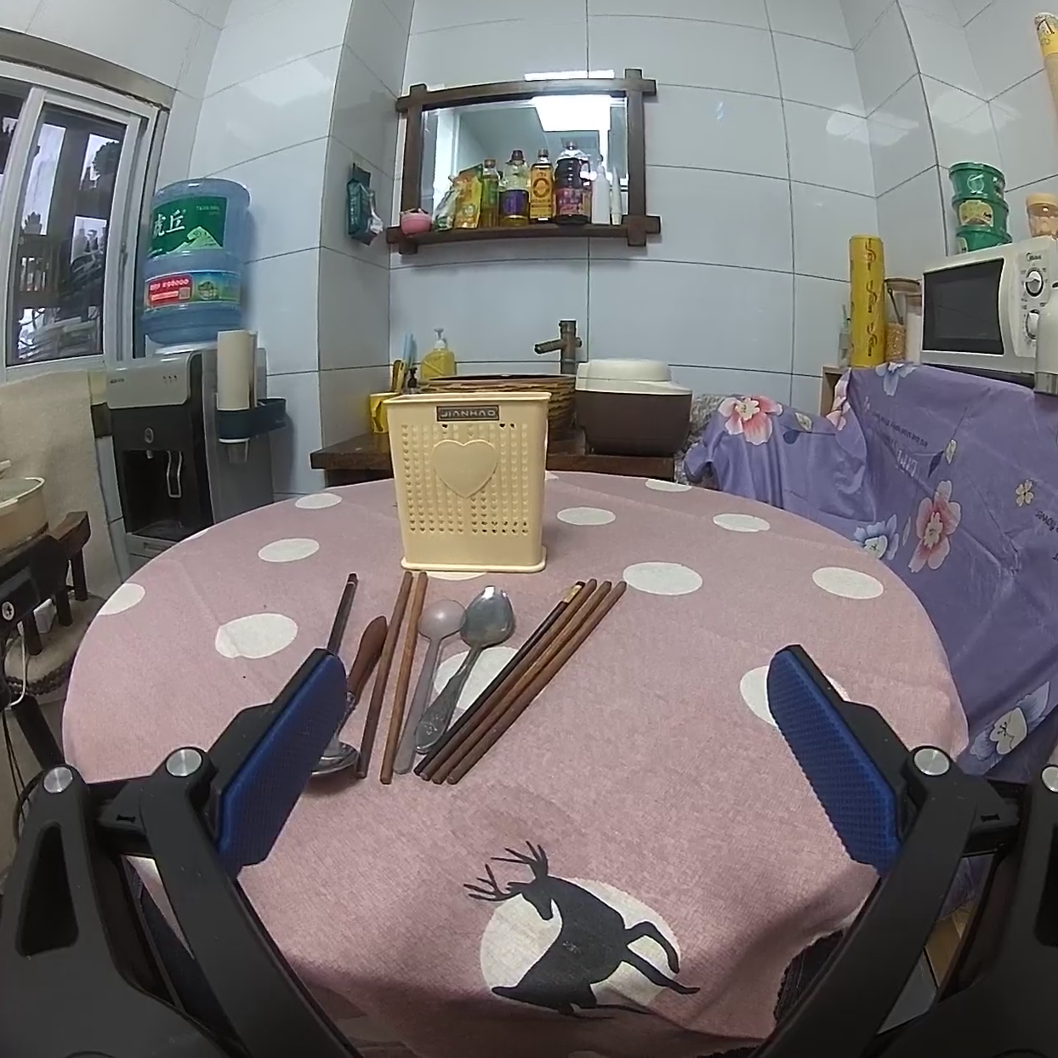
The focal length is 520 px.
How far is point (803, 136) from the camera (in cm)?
115.8
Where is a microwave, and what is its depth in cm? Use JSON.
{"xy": [982, 299], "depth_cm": 69.6}
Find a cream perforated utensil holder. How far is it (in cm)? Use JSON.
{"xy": [468, 457], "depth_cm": 43.6}
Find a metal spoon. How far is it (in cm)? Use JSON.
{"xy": [486, 626], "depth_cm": 34.5}
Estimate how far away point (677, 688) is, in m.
0.29
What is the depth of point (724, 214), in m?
1.27
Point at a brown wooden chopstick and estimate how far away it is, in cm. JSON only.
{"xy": [396, 618], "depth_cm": 36.5}
